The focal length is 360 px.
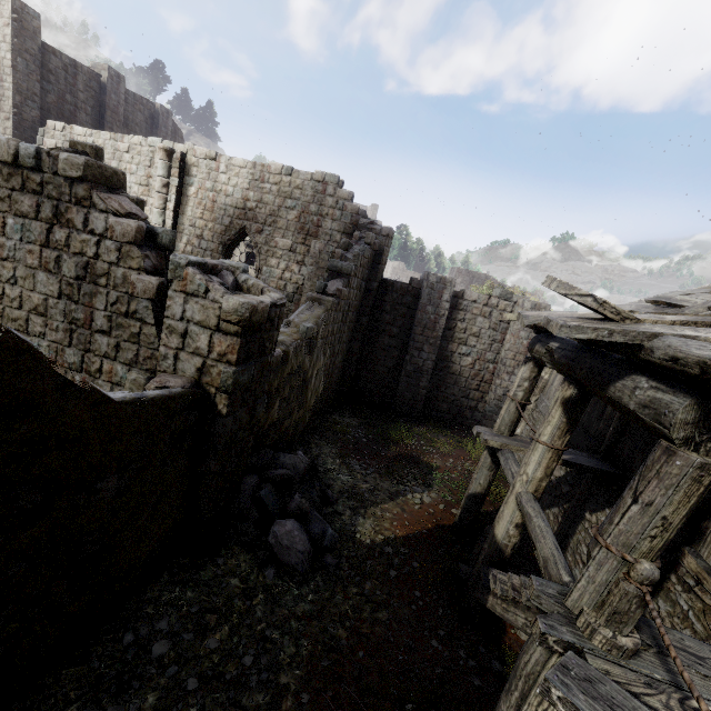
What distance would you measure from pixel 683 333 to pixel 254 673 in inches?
244

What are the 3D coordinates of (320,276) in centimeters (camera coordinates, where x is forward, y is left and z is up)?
(1505, 148, 336)

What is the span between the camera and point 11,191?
6203mm

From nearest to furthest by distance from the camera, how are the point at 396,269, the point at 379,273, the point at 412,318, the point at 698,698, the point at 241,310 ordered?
1. the point at 698,698
2. the point at 241,310
3. the point at 379,273
4. the point at 412,318
5. the point at 396,269

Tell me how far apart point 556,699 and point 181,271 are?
616cm

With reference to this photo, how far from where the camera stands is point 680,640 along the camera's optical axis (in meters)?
3.29

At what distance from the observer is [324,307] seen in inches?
421

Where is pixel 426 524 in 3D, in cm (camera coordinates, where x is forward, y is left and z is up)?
(840, -167, -400)

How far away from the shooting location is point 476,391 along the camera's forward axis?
16.5 meters

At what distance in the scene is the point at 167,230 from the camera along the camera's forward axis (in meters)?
6.17

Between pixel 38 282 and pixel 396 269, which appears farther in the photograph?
pixel 396 269

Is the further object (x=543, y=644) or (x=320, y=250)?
(x=320, y=250)

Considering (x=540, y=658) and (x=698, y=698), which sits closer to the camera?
(x=698, y=698)

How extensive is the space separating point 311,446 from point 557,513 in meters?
6.73

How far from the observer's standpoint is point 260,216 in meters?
15.3

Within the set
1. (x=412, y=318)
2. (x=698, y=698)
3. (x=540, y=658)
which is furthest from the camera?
(x=412, y=318)

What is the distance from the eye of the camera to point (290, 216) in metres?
15.0

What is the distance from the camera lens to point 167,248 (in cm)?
623

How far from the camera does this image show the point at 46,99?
1903cm

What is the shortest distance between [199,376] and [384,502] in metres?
5.75

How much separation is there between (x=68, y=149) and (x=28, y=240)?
175cm

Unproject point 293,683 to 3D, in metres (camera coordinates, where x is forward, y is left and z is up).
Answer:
(4.50, 0.78, -4.15)

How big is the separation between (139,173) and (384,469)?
16928mm
